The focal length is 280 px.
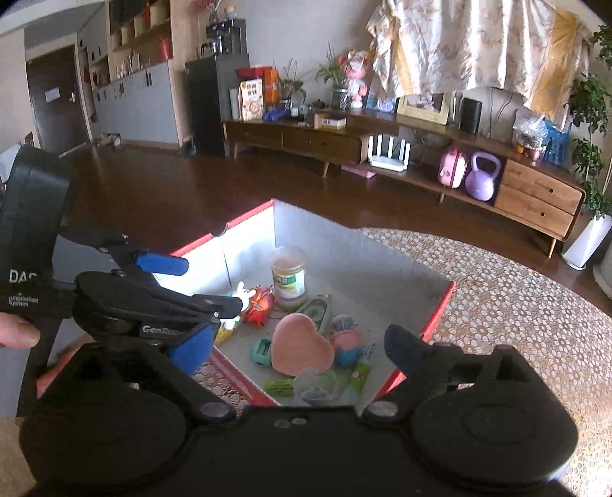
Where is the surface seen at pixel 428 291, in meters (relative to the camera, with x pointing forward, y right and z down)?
(0.304, 0.147, 0.035)

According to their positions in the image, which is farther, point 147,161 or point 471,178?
point 147,161

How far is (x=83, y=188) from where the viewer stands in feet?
7.39

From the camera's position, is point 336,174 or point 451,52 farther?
point 336,174

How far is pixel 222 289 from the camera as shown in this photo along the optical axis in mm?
415

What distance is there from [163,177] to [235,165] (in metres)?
0.64

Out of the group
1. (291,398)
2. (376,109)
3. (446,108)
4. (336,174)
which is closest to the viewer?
(291,398)

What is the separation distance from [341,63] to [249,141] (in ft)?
3.00

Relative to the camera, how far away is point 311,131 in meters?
1.72

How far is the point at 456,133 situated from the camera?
4.350 ft

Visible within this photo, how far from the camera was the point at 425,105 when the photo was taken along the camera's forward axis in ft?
4.82

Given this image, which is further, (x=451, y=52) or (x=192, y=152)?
(x=192, y=152)

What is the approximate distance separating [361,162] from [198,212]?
1.06 metres

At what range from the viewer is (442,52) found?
1.16 meters

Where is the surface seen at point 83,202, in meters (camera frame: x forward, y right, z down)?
(1.976, -1.943, -0.523)

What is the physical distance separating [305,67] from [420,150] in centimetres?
105.0

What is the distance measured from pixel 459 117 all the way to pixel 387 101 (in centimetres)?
47.6

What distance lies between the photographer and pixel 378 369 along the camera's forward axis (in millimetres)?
312

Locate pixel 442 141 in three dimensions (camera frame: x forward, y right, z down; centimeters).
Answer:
(157.5, 92.3, -77.8)

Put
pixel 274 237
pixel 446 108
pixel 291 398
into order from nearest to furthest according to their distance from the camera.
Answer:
pixel 291 398 → pixel 274 237 → pixel 446 108

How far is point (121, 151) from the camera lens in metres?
3.03

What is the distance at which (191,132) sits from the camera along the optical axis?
2557 mm

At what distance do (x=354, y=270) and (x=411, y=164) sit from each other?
1.60 metres
